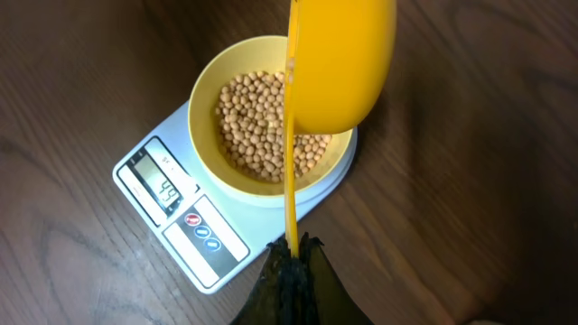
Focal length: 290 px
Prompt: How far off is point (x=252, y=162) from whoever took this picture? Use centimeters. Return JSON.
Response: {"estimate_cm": 24.0}

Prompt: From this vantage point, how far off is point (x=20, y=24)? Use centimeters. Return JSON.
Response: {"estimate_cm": 31.6}

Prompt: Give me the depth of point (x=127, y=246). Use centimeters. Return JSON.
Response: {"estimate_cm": 28.4}

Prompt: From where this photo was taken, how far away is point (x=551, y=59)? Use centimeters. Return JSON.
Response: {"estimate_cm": 29.5}

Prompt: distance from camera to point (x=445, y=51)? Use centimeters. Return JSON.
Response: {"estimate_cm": 29.9}

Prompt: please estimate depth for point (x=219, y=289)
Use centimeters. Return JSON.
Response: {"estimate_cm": 27.6}

